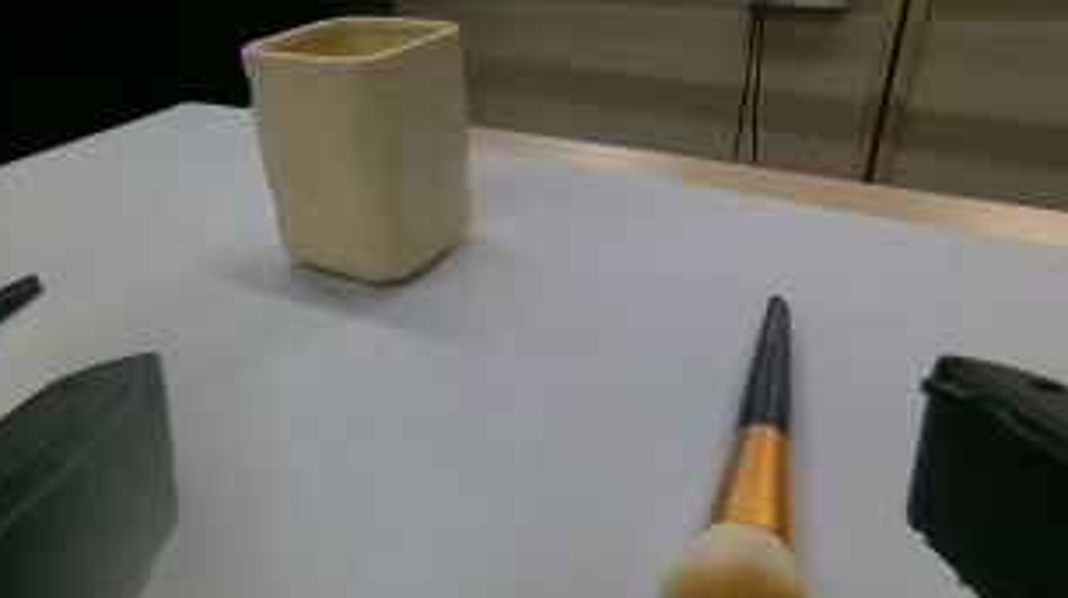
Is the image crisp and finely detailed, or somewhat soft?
Somewhat soft
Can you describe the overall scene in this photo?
A cream, square-sided ceramic container and a brush with a dark handle and copper-coloured collar sit on a pale tabletop. Dark gripper fingers show at the left and right edges, along with the tip of another dark object at the far left. Behind the table is a beige background with thin dark cables hanging down.
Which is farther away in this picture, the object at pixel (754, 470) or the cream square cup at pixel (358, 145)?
cream square cup
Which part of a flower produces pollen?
The anther
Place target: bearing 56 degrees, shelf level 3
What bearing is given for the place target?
The bearing given for the place target is 56 degrees.
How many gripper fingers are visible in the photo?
Two
